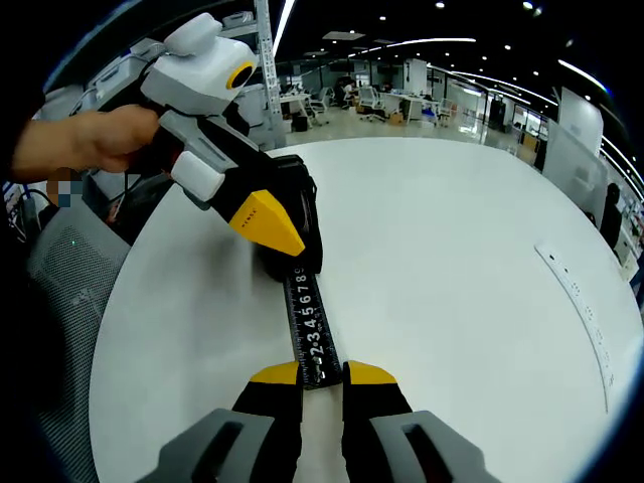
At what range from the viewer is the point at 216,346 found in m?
0.142

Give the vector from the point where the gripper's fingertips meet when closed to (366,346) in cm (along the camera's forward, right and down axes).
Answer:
(1.2, 2.5, 0.0)

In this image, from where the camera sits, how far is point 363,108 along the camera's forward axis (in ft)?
13.096

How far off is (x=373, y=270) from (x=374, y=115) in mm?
4958

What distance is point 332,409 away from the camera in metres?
0.106

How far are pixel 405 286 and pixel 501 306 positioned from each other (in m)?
0.099

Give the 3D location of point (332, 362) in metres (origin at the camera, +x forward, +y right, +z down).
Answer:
(0.108, 0.004, 0.058)

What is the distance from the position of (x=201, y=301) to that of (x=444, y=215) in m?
0.289

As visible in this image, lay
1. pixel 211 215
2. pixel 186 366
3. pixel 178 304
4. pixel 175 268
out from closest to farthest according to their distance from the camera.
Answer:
pixel 186 366, pixel 178 304, pixel 175 268, pixel 211 215

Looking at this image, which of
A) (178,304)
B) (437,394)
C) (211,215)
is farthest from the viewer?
(211,215)

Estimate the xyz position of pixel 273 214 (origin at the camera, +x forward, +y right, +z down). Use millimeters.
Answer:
(120, -30, -25)

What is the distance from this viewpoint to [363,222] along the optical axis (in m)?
0.234

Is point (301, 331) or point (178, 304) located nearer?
point (301, 331)

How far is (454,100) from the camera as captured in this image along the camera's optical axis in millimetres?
3444

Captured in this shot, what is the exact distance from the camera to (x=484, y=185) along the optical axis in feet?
0.972

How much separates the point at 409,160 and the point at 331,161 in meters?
0.155

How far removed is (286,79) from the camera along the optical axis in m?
4.139

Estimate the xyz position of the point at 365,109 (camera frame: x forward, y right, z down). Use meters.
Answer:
(3.996, 0.950, -3.430)

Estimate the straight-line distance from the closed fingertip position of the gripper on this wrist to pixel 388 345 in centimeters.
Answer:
4.2

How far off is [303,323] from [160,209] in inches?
15.66

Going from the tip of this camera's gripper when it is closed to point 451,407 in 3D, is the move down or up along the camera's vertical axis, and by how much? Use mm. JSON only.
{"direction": "down", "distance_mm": 36}

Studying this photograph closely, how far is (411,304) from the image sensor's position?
0.157 metres

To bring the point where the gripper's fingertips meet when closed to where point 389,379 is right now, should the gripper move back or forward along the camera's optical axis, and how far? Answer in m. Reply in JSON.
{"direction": "back", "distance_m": 0.044}

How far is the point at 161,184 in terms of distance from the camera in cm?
87.2

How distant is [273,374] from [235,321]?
8.8cm

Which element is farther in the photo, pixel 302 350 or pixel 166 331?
pixel 166 331

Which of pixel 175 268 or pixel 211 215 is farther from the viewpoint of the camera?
pixel 211 215
